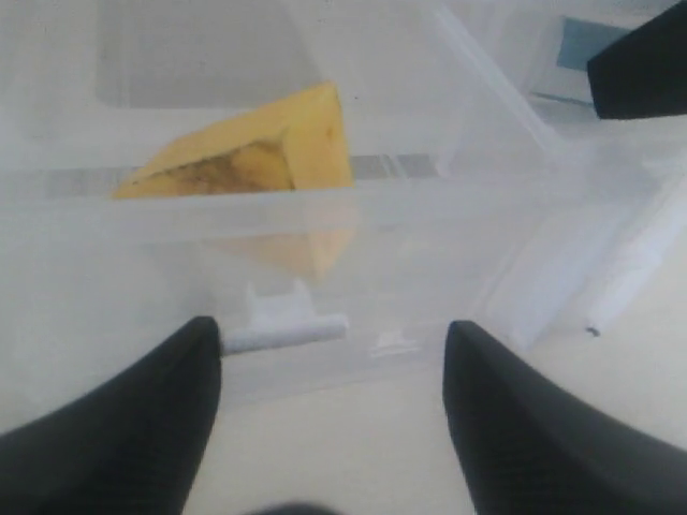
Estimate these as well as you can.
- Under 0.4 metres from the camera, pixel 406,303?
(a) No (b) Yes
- (b)
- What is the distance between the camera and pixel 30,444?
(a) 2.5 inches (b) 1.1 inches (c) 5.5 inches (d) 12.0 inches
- (a)
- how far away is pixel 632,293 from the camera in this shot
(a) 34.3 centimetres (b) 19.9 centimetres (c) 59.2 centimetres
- (a)
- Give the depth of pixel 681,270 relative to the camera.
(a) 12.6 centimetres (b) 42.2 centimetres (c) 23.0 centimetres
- (b)
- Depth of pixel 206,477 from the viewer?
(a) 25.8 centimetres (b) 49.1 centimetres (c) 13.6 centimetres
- (a)
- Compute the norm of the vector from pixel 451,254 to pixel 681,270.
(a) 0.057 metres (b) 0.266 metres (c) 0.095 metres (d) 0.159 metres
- (b)
